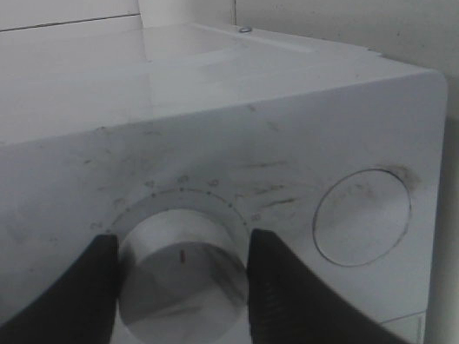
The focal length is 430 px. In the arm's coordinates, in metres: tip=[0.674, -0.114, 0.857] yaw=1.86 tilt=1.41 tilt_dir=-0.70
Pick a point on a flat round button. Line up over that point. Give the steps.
Flat round button: pixel (361, 218)
Where the gripper would land: (181, 266)
Error right in the picture: about -0.010 m (as if seen from straight overhead; perspective puts the point's pixel right of the landing spot)
Error up in the picture: about -0.012 m (as if seen from straight overhead; perspective puts the point's pixel above the landing spot)
Picture right, in the arm's axes = (cos(yaw), sin(yaw)) = (cos(1.86), sin(1.86)) = (-0.285, 0.958)
Picture up, in the arm's axes = (-sin(yaw), cos(yaw)) = (-0.958, -0.285)
Move = error right * picture right + error up * picture up = -0.010 * (-0.285, 0.958) + (-0.012) * (-0.958, -0.285) = (0.014, -0.006) m
Target = tip + move = (0.674, -0.114) + (0.014, -0.006) = (0.688, -0.120) m
Length of the move = sqrt(0.014^2 + (-0.006)^2) = 0.015 m
Already lined up (within 0.02 m)? 0.015 < 0.02, so yes
